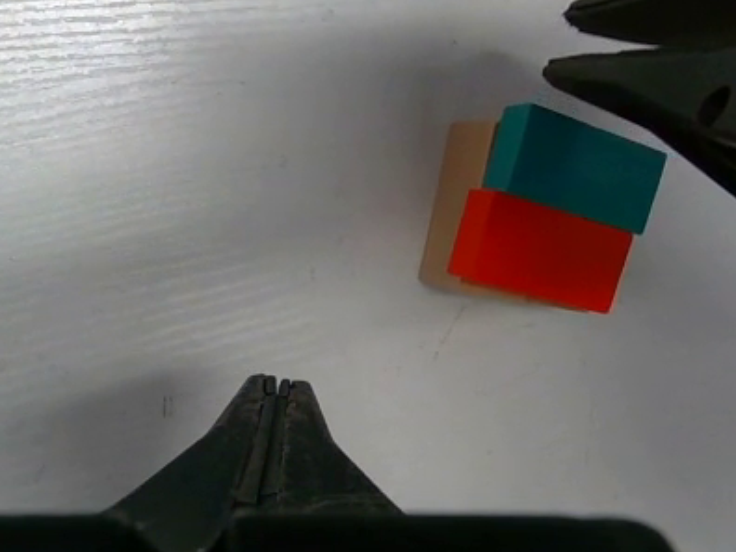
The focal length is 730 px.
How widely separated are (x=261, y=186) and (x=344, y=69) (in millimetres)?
42

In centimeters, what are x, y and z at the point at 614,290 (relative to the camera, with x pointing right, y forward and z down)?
(7.2, 22.2, 0.5)

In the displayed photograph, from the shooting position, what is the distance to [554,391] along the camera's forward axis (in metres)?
0.27

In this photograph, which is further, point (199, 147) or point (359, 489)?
point (199, 147)

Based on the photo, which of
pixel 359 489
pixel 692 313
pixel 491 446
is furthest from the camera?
pixel 692 313

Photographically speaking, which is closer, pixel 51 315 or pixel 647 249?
pixel 51 315

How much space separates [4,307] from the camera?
0.19m

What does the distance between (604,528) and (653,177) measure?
0.663 feet

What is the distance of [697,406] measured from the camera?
295 millimetres

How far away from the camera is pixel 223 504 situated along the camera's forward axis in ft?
0.27

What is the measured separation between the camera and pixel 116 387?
0.664ft

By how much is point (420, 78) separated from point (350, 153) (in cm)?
3.2

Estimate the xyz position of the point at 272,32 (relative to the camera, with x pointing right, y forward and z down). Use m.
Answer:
(-0.027, 0.205, -0.068)

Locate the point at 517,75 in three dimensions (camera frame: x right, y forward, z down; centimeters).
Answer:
(4.7, 23.9, -6.3)

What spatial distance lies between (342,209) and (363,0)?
0.06 metres

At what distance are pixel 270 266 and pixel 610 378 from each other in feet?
0.45

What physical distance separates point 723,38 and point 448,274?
91mm

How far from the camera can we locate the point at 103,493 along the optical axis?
0.673 feet

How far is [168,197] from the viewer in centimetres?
20.1

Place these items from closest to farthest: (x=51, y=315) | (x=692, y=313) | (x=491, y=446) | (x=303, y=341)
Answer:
(x=51, y=315)
(x=303, y=341)
(x=491, y=446)
(x=692, y=313)

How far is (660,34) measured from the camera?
184 mm

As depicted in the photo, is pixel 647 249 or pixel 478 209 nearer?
pixel 478 209

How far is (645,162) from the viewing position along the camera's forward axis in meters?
0.22
